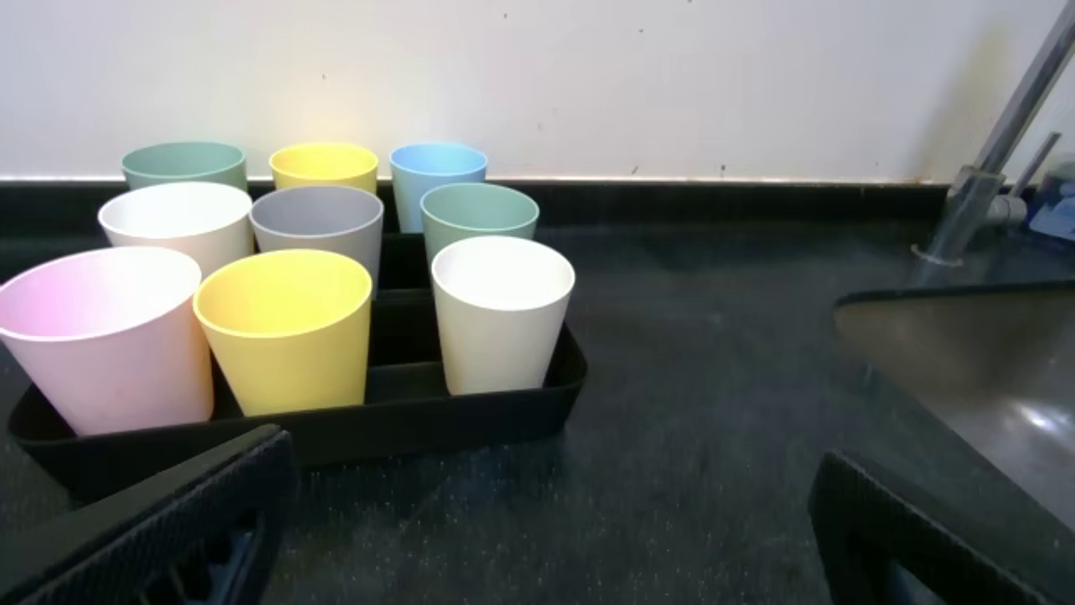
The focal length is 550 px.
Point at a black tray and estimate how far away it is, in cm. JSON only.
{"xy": [412, 419], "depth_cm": 27.2}
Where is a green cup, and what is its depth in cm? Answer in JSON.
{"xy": [467, 209], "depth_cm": 39.0}
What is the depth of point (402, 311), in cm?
32.8
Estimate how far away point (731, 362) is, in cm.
39.7
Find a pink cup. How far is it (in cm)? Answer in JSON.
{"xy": [103, 336], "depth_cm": 21.0}
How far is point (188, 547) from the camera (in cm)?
7.0
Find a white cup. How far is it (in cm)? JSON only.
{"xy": [501, 276], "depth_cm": 32.4}
